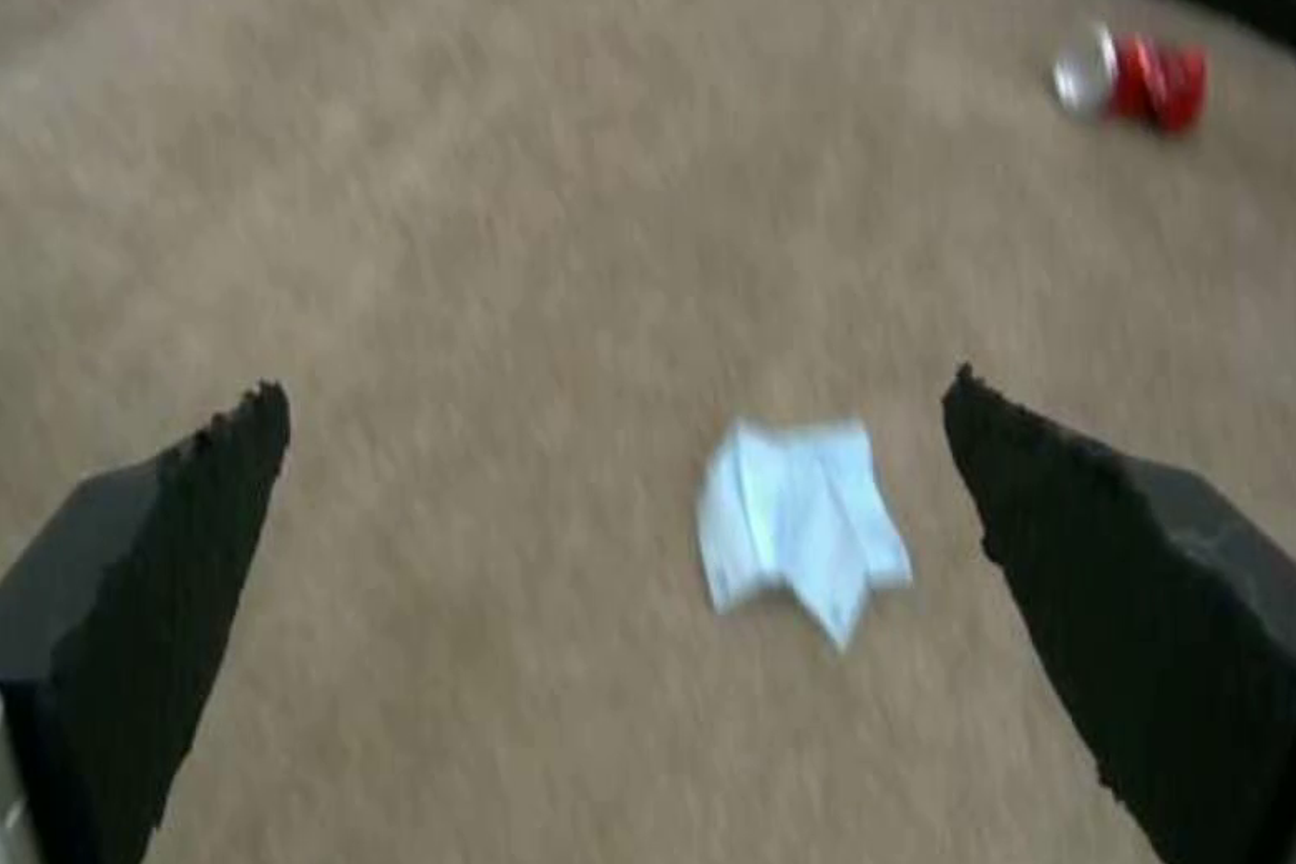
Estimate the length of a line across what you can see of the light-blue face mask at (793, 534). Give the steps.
Actual size ≈ 12.3 cm
Edges: (697, 536), (898, 533)
Size in the image = √((898 - 697)² + (536 - 533)²) = 201 px
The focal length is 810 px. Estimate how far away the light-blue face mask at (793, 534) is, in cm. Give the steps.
Depth = focal length × actual size / size in the image = 810 × 12.3 / 201 = 49.6 cm
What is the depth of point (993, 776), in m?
0.42
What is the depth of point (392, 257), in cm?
54.2
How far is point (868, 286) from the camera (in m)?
0.60
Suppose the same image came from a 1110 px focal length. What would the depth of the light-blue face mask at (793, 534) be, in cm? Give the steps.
Depth = focal length × actual size / size in the image = 1110 × 12.3 / 201 = 67.9 cm
